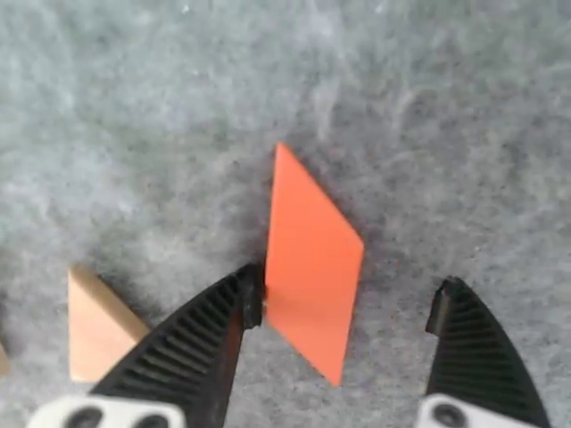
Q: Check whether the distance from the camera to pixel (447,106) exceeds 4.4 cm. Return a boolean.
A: True
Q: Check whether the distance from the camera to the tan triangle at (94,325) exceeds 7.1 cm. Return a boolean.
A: True
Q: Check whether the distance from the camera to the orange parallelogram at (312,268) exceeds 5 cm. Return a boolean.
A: True
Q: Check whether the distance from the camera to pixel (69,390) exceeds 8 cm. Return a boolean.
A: True
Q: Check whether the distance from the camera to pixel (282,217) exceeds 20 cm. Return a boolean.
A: False
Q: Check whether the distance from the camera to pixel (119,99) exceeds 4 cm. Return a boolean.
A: True
